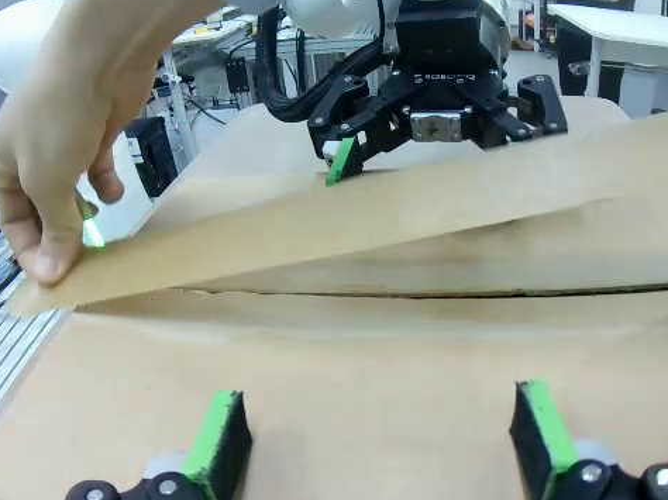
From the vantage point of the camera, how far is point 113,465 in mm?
149

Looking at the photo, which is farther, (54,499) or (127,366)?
(127,366)

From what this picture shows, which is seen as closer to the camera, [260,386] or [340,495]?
[340,495]

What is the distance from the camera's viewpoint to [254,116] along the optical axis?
29.94 inches

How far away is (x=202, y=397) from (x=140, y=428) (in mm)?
25

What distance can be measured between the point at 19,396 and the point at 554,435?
0.638ft

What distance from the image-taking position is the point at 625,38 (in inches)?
44.22

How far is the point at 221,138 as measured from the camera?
690mm

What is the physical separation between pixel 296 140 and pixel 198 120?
179.8 cm

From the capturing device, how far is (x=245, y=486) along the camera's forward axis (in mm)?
141

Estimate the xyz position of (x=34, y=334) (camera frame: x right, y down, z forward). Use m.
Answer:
(-0.398, 0.112, 0.588)

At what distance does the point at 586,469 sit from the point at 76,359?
191mm

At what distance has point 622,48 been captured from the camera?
3.813 feet

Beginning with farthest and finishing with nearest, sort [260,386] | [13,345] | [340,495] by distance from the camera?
[13,345] > [260,386] > [340,495]

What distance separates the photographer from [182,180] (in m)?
0.59

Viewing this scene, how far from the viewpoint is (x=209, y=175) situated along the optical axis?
1.918ft

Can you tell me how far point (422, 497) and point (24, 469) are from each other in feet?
0.45

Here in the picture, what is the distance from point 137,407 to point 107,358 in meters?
0.03

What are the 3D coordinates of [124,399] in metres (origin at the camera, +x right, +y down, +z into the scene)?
(-0.078, 0.056, 0.174)

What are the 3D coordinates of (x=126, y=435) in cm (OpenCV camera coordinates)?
(-7.3, 6.4, 15.9)

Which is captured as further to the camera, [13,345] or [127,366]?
[13,345]

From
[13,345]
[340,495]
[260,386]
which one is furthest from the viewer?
[13,345]

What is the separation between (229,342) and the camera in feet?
0.64
